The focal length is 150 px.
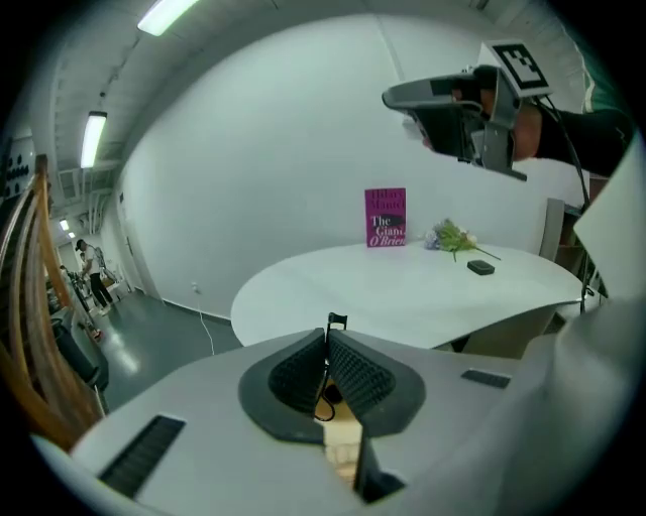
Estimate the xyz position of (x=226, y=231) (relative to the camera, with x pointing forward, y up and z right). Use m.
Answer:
(0.859, 0.161, -0.615)

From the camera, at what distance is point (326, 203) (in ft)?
2.238

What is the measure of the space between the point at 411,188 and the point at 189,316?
7.554 ft

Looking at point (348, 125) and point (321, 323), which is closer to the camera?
point (321, 323)

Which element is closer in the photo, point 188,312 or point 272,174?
point 272,174

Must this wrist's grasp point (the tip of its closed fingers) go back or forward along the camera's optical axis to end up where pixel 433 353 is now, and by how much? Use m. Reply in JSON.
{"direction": "back", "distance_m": 0.052}

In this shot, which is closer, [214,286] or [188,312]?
[214,286]

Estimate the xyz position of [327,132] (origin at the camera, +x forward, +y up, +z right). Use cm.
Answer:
(56.5, 55.5, 1.6)

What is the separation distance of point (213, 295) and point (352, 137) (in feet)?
4.921

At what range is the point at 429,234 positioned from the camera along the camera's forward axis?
500 mm

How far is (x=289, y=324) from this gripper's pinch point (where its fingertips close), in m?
0.182

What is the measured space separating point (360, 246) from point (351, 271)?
0.257 meters

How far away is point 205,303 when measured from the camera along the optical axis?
3.982 ft

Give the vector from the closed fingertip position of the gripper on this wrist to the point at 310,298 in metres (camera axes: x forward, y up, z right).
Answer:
(0.222, -0.042, -0.038)

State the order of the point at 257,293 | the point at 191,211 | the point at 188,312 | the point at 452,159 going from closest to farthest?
the point at 257,293 < the point at 452,159 < the point at 191,211 < the point at 188,312

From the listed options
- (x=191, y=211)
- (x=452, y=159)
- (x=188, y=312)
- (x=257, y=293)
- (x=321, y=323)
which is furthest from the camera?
(x=188, y=312)

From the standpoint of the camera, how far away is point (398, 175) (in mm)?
574

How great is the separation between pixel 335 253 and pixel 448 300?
1.393 ft

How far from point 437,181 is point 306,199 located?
610 mm

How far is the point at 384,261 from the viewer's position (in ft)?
1.581

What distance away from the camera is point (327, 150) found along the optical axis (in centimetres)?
59.6

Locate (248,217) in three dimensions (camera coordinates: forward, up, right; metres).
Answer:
(0.792, 0.224, -0.424)

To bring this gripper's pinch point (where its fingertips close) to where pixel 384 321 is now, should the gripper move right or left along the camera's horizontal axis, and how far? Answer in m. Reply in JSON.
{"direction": "right", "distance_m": 0.095}

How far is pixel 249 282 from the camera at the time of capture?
438 mm

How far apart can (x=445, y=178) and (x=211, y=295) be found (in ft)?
5.874

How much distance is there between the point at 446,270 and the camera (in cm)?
36.3

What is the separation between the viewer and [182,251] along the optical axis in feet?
3.419
